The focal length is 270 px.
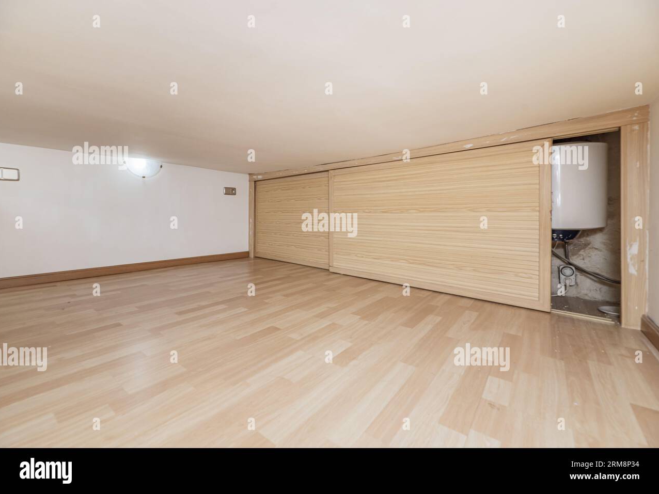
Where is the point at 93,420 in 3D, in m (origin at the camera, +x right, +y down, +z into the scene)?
(-1.03, 0.76, 1.18)

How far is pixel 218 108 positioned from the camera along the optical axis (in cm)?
230

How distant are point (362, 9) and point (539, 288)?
2.86 meters

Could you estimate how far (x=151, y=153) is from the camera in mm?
4058

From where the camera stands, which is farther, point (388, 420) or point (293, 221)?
point (293, 221)

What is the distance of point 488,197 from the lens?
9.87 ft

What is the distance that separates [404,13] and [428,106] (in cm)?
111

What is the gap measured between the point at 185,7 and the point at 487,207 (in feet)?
10.1

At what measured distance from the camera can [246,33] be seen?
4.44ft

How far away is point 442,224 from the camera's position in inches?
133

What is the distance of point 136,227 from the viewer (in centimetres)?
457

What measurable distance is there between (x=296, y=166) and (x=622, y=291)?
14.7ft

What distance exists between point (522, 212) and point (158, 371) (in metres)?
3.41

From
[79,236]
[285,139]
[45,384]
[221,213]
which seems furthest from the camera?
[221,213]

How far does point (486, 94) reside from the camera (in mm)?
1994

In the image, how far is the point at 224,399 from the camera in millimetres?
1343

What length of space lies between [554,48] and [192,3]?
1.82 meters

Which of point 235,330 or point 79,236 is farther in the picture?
point 79,236

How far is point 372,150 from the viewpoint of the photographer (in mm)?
3719

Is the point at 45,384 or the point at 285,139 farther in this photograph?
the point at 285,139

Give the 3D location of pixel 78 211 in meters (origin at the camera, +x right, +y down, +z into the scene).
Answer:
(-3.72, -0.52, 4.00)

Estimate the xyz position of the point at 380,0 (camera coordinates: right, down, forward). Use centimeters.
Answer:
(22, -105, 115)

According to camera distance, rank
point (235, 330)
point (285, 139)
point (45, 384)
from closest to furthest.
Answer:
point (45, 384) < point (235, 330) < point (285, 139)
